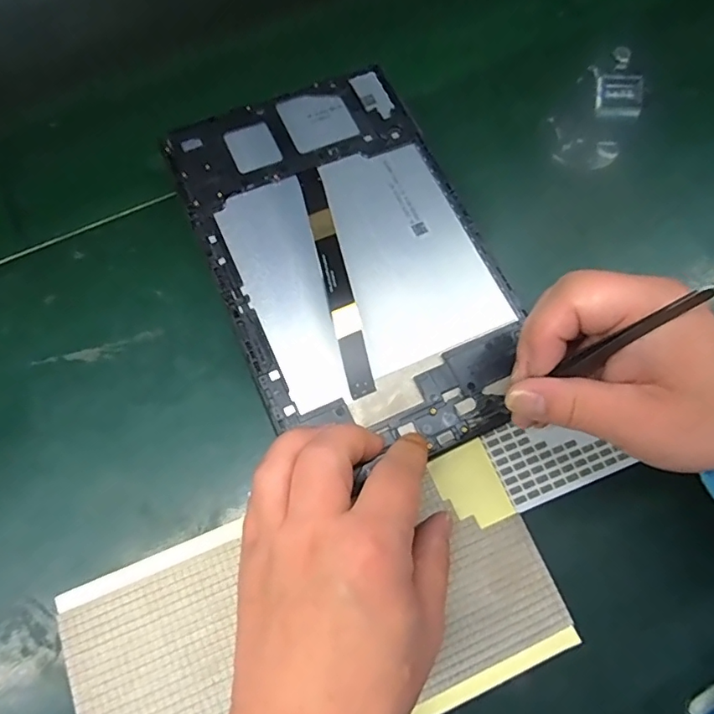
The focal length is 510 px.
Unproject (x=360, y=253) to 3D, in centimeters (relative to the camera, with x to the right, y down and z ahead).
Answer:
(0.2, -5.9, 29.1)

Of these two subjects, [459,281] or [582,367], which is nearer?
[582,367]

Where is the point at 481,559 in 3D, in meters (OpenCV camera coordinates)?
(0.064, 0.104, 0.266)

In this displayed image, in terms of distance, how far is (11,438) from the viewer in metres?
0.278

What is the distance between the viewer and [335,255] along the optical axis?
289mm

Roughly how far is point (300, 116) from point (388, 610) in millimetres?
280

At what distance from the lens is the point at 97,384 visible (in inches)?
11.40

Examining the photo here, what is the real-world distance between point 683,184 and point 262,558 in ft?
1.156

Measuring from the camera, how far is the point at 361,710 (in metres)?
0.179

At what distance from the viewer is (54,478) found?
272mm

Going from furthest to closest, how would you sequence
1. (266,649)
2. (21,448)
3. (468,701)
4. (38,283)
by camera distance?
(38,283)
(21,448)
(468,701)
(266,649)

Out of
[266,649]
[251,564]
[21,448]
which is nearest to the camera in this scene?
[266,649]

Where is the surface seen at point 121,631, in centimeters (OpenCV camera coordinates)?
(-11.5, 13.4, 24.9)

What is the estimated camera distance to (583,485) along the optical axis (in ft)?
0.936

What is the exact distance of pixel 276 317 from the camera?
279 mm

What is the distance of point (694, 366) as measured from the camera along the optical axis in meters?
0.203

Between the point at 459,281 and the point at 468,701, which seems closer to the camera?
the point at 468,701

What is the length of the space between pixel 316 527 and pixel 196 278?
0.579 feet

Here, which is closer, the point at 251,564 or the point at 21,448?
the point at 251,564

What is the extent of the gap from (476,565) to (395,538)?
0.091 metres

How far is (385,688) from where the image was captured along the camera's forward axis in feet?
0.600

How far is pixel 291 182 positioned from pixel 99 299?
13.6 centimetres

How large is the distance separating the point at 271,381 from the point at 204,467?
0.062 metres
